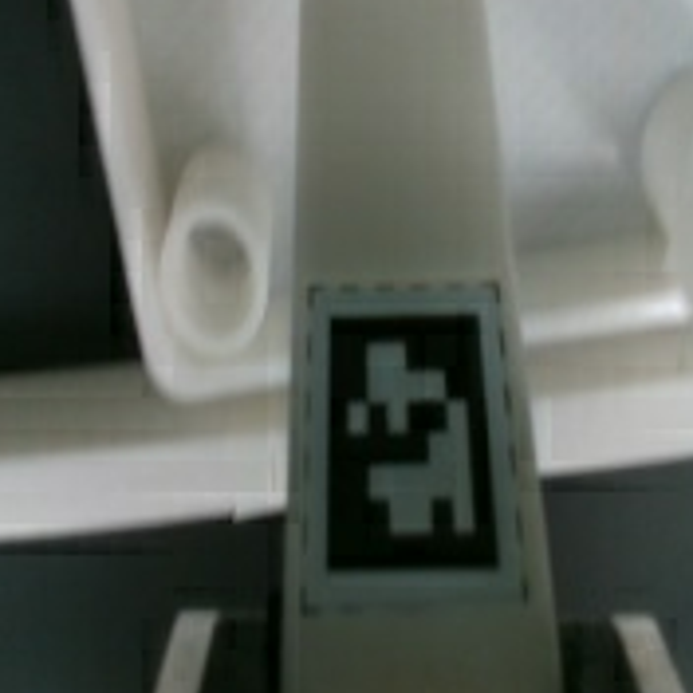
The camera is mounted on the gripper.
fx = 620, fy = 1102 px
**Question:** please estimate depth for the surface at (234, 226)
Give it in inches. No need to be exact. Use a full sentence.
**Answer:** Looking through the camera, the surface at (234, 226) is about 8 inches away.

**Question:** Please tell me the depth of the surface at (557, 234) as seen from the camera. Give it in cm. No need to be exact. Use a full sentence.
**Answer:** The distance between the lens and the surface at (557, 234) is 22 centimeters.

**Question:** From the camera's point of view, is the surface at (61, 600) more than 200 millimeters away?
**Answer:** yes

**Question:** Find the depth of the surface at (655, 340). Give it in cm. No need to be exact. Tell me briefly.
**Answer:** The surface at (655, 340) is at a depth of 22 centimeters.

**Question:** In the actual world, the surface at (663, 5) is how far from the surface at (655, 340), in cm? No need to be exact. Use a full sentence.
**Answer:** The 3D distance between the surface at (663, 5) and the surface at (655, 340) comes to 7 centimeters.

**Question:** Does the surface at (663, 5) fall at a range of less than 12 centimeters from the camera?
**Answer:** no

